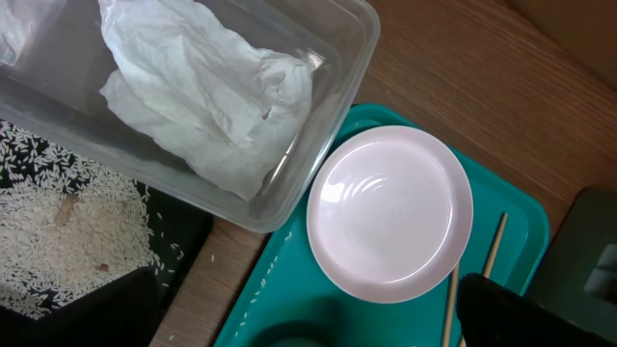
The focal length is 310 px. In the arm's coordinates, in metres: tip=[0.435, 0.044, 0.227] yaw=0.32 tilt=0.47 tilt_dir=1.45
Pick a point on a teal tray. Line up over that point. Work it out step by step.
Teal tray: at (290, 304)
Going straight down, the gripper lands at: (268, 215)
Gap right in the picture ≈ 0.032 m
Gap up in the picture ≈ -0.112 m
Picture right, in the arm's axes = (cos(yaw), sin(yaw)) = (cos(0.32), sin(0.32)) = (0.949, 0.315)
Picture up, in the arm's axes = (-sin(yaw), cos(yaw)) = (-0.315, 0.949)
Move = gap right × picture right + gap up × picture up = 0.032 × (0.949, 0.315) + (-0.112) × (-0.315, 0.949) = (0.066, -0.096) m
Target = tip + move = (0.435, 0.044) + (0.066, -0.096) = (0.501, -0.052) m
Length of the move = √(0.066² + (-0.096)²) = 0.116 m
Lined up to begin with (within 0.02 m)? 0.116 ≥ 0.02, so no
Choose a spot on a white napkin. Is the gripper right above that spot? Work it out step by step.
White napkin: at (210, 93)
Going straight down, the gripper lands at: (268, 215)
Gap right in the picture ≈ -0.044 m
Gap up in the picture ≈ 0.094 m
Picture right, in the arm's axes = (cos(yaw), sin(yaw)) = (cos(0.32), sin(0.32)) = (0.949, 0.315)
Picture up, in the arm's axes = (-sin(yaw), cos(yaw)) = (-0.315, 0.949)
Move = gap right × picture right + gap up × picture up = -0.044 × (0.949, 0.315) + 0.094 × (-0.315, 0.949) = (-0.071, 0.075) m
Target = tip + move = (0.435, 0.044) + (-0.071, 0.075) = (0.364, 0.119) m
Length of the move = √((-0.071)² + 0.075²) = 0.103 m
Lined up (within 0.02 m)? 0.103 ≥ 0.02, so no
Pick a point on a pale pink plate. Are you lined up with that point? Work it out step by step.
Pale pink plate: at (390, 211)
Going straight down, the gripper lands at: (268, 215)
Gap right in the picture ≈ 0.142 m
Gap up in the picture ≈ -0.014 m
Picture right, in the arm's axes = (cos(yaw), sin(yaw)) = (cos(0.32), sin(0.32)) = (0.949, 0.315)
Picture up, in the arm's axes = (-sin(yaw), cos(yaw)) = (-0.315, 0.949)
Move = gap right × picture right + gap up × picture up = 0.142 × (0.949, 0.315) + (-0.014) × (-0.315, 0.949) = (0.139, 0.031) m
Target = tip + move = (0.435, 0.044) + (0.139, 0.031) = (0.574, 0.075) m
Length of the move = √(0.139² + 0.031²) = 0.142 m
Lined up (within 0.02 m)? 0.142 ≥ 0.02, so no
